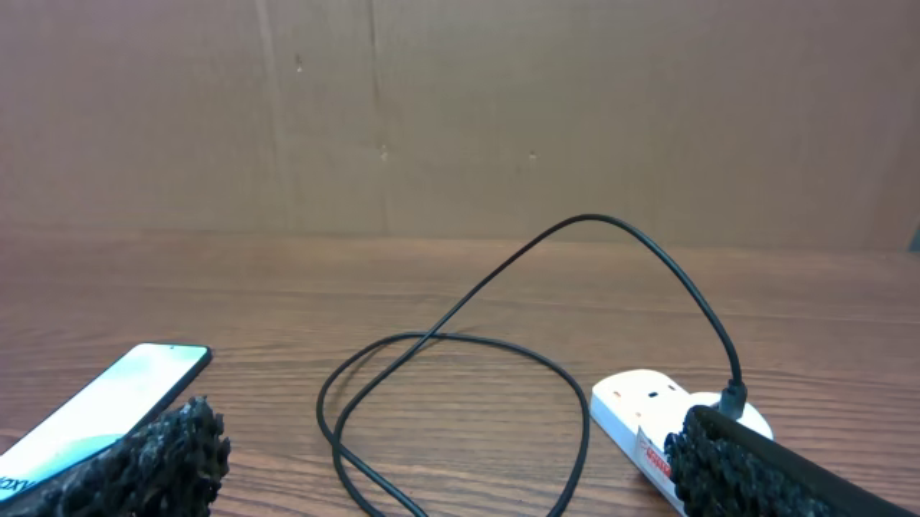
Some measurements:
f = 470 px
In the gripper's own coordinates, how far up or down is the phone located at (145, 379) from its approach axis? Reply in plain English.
It's 17.7 centimeters down in the gripper's frame.

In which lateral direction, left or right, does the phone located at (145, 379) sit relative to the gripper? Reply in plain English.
Left, judging by the image.

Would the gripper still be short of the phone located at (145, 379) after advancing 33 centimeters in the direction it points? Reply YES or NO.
NO.

